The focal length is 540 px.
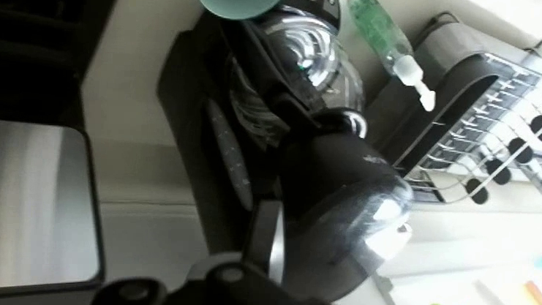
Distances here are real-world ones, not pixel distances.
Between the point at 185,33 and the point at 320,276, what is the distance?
0.299 m

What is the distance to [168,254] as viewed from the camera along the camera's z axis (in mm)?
706

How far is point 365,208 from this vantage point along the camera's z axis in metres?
0.482

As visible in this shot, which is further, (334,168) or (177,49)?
(177,49)

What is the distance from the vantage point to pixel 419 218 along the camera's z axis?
97.5 cm

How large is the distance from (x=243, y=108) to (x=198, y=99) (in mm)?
69

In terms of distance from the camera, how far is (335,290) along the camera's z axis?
591 millimetres

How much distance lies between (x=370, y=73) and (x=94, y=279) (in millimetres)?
442

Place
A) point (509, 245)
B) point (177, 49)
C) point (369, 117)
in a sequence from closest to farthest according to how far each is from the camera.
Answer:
point (177, 49), point (369, 117), point (509, 245)

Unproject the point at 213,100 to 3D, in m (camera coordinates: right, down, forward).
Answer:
(-0.059, -0.054, 0.565)

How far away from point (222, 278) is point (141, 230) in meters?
0.617

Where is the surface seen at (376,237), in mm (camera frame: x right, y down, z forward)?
(106, 85, 529)

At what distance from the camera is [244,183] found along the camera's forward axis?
0.524 meters

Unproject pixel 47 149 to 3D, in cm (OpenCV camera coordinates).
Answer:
(-21.8, -0.3, 55.6)

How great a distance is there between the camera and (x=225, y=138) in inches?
21.58

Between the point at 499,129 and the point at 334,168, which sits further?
the point at 499,129

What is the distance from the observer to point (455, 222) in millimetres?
1018

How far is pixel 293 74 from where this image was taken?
543 mm

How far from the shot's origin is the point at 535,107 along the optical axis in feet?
2.890

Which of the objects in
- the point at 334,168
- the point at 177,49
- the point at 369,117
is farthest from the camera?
the point at 369,117

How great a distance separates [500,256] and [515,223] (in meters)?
0.134

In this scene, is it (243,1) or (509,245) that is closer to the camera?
(243,1)

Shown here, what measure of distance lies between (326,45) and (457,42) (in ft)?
0.602
